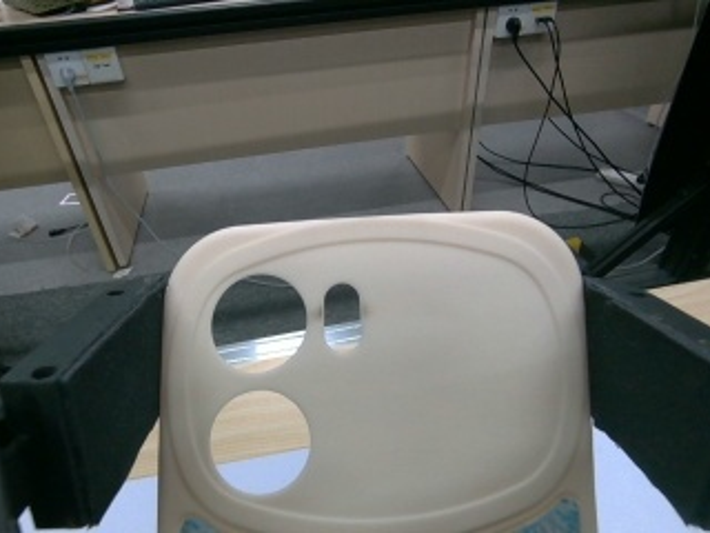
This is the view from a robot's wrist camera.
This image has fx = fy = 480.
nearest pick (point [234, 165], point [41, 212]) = point [41, 212]
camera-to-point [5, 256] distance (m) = 1.63
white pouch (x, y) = Not found.
